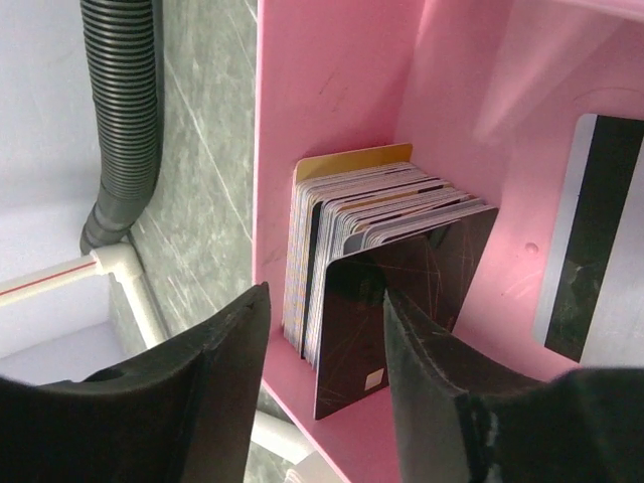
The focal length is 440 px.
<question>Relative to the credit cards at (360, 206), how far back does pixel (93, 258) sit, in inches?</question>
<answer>15.5 inches</answer>
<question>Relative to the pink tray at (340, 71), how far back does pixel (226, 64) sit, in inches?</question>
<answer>4.6 inches</answer>
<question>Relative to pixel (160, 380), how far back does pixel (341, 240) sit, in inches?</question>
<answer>3.1 inches</answer>
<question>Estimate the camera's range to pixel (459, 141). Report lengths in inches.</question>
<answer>6.3 inches</answer>
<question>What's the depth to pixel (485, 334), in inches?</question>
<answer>7.2 inches</answer>
